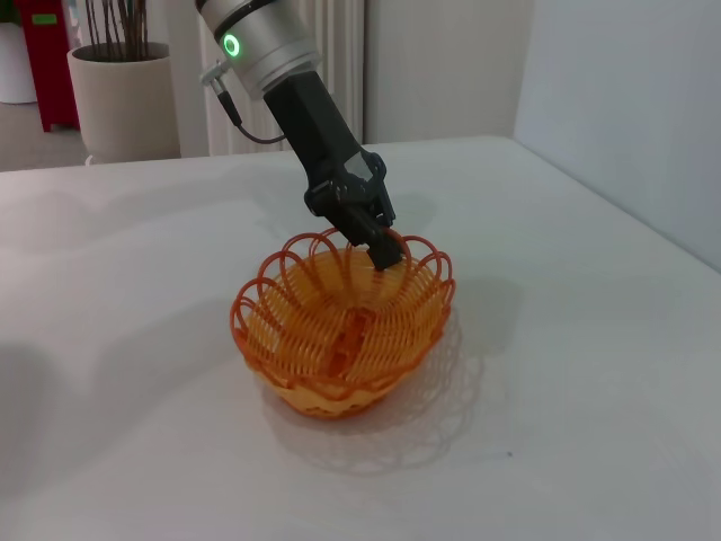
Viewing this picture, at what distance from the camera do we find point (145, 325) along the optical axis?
448 millimetres

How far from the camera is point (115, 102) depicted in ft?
6.816

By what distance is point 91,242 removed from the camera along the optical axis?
21.71 inches

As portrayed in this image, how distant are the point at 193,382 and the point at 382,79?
1.271m

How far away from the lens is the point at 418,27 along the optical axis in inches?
51.10

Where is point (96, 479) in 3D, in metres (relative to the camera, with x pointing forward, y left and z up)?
(0.331, 0.130, -0.100)

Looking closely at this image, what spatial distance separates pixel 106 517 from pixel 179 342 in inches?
5.44

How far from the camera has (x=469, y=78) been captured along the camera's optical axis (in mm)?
1091

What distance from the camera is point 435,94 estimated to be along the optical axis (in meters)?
1.238

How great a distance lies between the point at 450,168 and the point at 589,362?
346 millimetres

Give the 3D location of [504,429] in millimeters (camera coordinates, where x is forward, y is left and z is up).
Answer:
(367, -73, -85)

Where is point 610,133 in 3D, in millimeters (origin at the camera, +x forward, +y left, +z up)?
(653, -230, 131)

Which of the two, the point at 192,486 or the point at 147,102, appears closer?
the point at 192,486

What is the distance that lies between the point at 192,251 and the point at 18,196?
0.688 feet

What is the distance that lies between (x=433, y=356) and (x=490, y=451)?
0.278 feet

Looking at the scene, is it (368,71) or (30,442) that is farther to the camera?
(368,71)

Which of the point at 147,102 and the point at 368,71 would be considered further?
the point at 147,102

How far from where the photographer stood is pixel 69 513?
31.3 centimetres

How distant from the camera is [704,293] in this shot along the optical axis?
50.1 cm

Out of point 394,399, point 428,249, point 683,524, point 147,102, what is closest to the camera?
point 683,524

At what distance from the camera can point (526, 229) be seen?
0.591 m

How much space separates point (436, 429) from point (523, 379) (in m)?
0.072

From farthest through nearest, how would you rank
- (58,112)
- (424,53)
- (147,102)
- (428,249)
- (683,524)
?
1. (58,112)
2. (147,102)
3. (424,53)
4. (428,249)
5. (683,524)
